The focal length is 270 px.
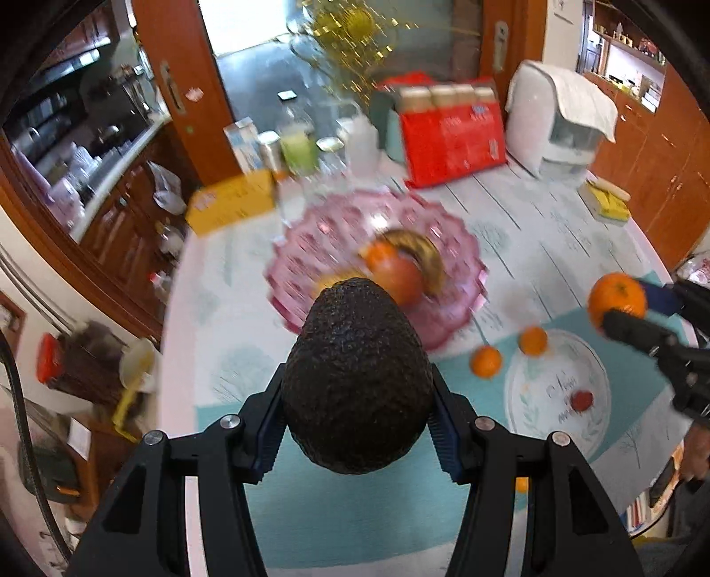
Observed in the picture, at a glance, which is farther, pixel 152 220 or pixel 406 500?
pixel 152 220

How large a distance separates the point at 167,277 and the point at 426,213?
1376 millimetres

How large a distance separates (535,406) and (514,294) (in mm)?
171

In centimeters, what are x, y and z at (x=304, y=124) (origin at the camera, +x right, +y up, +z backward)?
(-9.6, 34.7, -44.9)

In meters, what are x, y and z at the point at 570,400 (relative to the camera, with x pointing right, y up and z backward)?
(0.302, -0.138, -0.271)

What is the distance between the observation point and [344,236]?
41.5 centimetres

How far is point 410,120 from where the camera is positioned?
39.7 cm

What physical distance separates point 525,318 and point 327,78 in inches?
24.45

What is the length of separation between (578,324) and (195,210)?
2.412ft

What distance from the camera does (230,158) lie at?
1.761ft

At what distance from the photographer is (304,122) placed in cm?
44.7

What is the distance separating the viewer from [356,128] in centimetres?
45.6

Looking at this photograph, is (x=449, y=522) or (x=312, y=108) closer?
(x=449, y=522)

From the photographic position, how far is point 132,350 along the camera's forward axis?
1.014 meters

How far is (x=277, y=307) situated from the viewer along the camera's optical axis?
0.305 meters

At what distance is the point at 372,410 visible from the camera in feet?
0.254

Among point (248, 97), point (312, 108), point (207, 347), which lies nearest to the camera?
point (207, 347)

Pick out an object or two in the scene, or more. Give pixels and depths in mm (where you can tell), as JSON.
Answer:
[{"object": "avocado", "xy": [357, 381], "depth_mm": 79}, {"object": "red fruit", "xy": [581, 400]}]
